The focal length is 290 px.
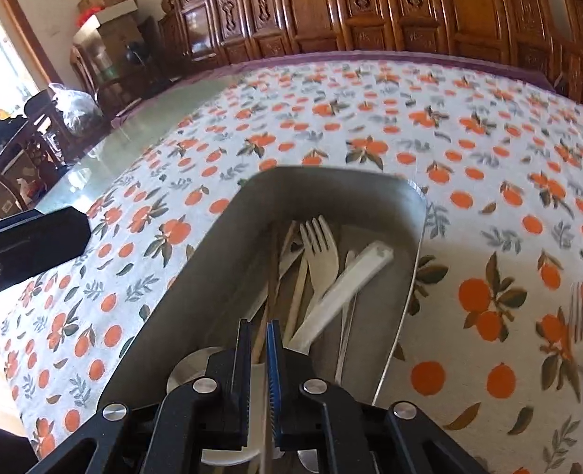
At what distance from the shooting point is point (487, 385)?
0.121m

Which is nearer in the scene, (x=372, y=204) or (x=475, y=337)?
(x=475, y=337)

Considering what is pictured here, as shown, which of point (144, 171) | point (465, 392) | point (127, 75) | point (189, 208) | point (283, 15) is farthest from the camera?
point (127, 75)

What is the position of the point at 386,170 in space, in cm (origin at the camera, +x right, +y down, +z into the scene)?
(9.2, -6.5, 26.3)

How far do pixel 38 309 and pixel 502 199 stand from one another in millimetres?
525

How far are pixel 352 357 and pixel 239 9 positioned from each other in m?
1.621

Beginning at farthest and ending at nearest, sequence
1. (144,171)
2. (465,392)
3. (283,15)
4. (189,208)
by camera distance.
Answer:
1. (283,15)
2. (144,171)
3. (189,208)
4. (465,392)

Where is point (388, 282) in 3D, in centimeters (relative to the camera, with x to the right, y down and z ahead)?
(6.4, 2.9, 18.2)

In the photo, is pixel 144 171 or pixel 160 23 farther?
pixel 160 23

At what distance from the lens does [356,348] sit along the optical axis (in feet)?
0.520

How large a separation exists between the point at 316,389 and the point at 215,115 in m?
0.507

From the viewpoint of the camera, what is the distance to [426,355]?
0.145m

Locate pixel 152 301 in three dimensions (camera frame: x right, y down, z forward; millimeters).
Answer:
(-116, 54, 219)

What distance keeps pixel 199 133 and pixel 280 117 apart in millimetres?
141

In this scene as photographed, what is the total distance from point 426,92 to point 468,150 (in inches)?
6.72

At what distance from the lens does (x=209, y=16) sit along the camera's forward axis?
4.039 ft

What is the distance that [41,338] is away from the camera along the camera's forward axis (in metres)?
0.217

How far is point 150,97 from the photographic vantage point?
132.7cm

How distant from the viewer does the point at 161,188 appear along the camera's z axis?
34.6cm

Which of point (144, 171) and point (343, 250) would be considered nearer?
point (343, 250)

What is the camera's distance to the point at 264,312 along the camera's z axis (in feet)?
0.617

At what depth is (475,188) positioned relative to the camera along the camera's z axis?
222mm

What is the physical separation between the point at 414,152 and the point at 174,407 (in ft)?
0.973
